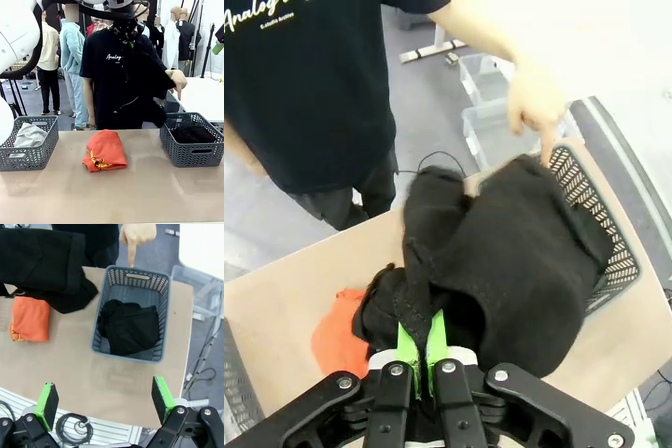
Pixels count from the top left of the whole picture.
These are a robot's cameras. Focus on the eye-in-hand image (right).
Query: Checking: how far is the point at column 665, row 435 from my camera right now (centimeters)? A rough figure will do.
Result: The camera is 129 cm from the point at column 665, row 435.
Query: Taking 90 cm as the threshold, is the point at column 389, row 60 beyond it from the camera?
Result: Yes.
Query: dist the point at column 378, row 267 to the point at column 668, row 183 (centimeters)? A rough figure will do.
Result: Somewhere around 171 cm.
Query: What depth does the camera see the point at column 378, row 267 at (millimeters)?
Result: 650 mm, roughly.
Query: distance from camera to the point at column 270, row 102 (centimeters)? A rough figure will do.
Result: The point at column 270, row 102 sits about 46 cm away.
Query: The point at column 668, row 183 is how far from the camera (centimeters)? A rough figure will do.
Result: It's roughly 161 cm from the lens.
